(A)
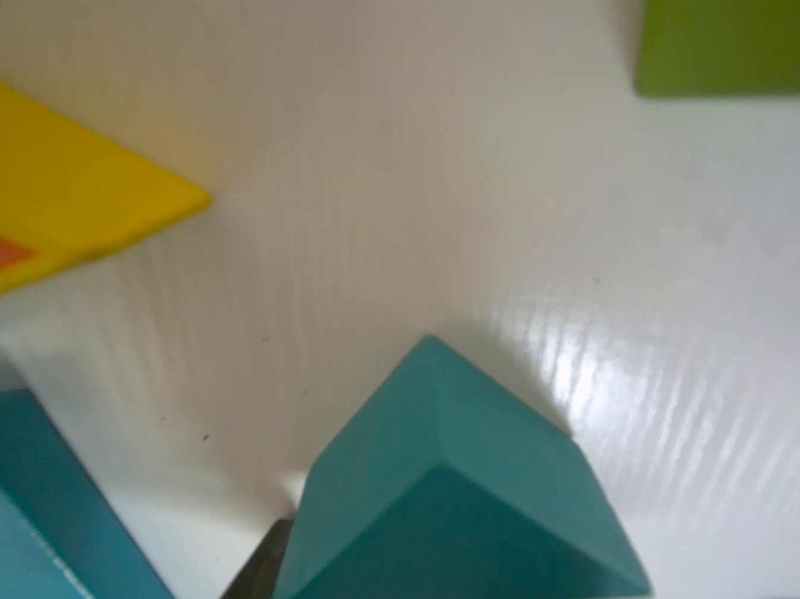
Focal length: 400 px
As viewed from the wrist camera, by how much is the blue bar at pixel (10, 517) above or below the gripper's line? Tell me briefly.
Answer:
Target offset 2.1cm up.
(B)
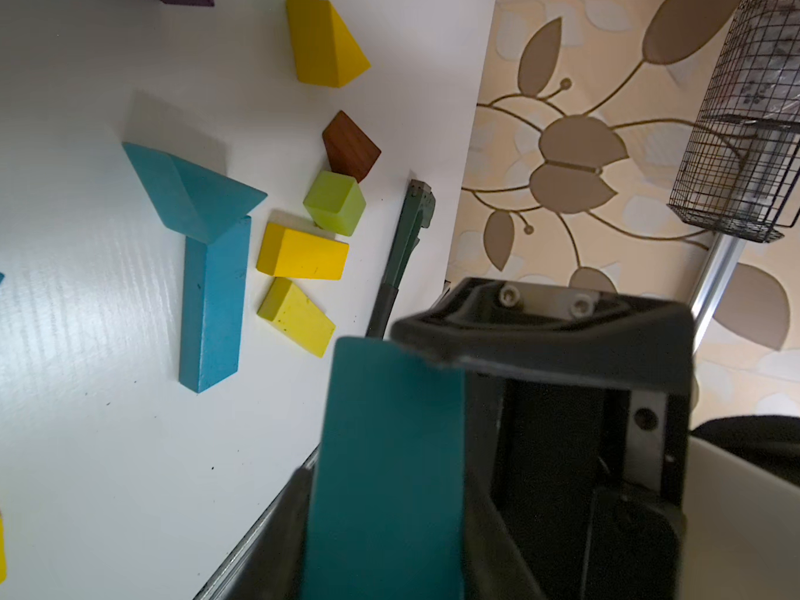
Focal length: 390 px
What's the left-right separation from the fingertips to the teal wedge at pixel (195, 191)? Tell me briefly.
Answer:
For the teal wedge at pixel (195, 191): 7.6cm left.
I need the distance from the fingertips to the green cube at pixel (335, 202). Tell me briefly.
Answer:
Around 19.9cm to the green cube at pixel (335, 202).
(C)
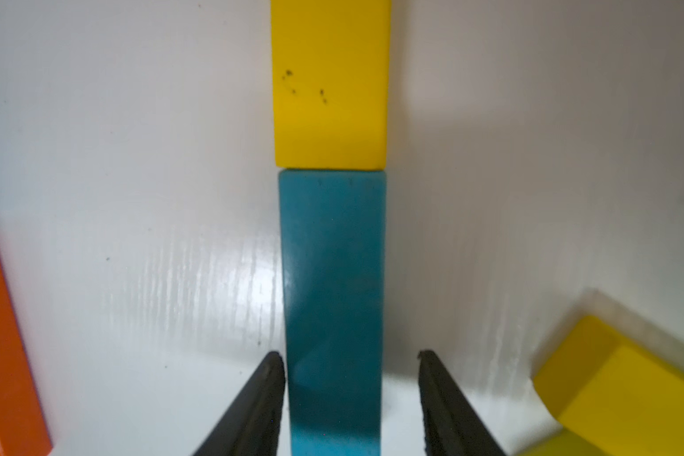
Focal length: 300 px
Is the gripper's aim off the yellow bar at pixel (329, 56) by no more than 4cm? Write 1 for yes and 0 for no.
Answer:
0
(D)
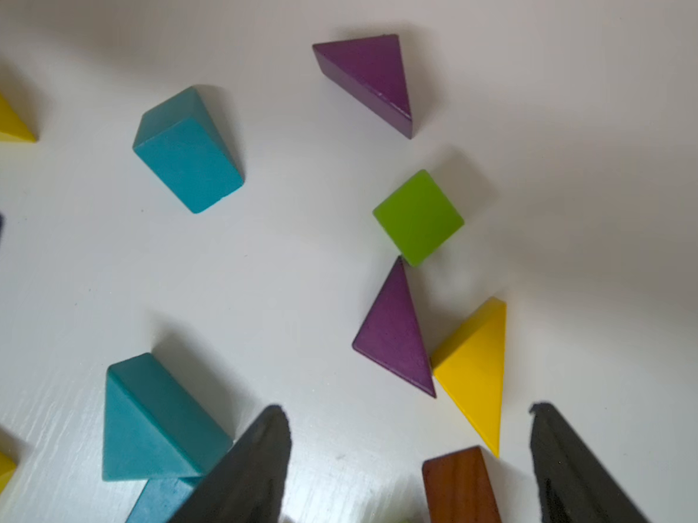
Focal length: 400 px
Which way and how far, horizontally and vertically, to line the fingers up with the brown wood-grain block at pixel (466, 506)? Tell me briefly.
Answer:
2.7cm right and 9.9cm down, then it's aligned.
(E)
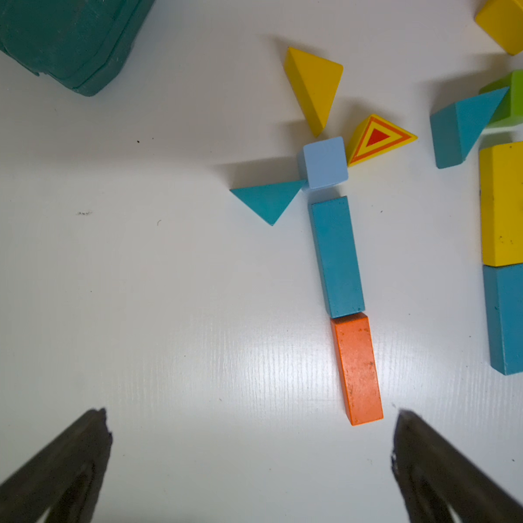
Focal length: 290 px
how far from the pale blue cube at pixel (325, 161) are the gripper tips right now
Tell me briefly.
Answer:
Roughly 17.4cm.
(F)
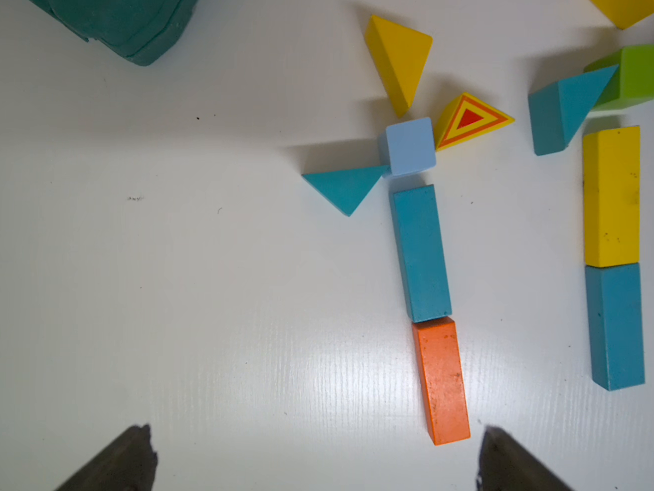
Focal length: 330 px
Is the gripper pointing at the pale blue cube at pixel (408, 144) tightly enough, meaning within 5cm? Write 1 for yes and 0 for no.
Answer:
0
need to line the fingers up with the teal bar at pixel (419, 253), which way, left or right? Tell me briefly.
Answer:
From what I can see, right.
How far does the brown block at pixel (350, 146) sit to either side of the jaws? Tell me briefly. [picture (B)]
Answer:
Best guess: 2.4cm left.
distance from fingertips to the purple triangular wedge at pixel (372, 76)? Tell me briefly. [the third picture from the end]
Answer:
Roughly 13.8cm.
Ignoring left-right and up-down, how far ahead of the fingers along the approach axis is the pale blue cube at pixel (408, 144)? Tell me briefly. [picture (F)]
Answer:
15.9cm from the fingertips.
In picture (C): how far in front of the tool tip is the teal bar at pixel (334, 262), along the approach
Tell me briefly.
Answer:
Around 0.6cm to go.
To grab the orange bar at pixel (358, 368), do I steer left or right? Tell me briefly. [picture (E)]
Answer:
right
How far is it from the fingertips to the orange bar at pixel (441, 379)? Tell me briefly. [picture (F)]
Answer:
About 18.5cm from the orange bar at pixel (441, 379).
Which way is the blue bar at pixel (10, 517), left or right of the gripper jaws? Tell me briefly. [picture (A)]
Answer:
Left, that's it.
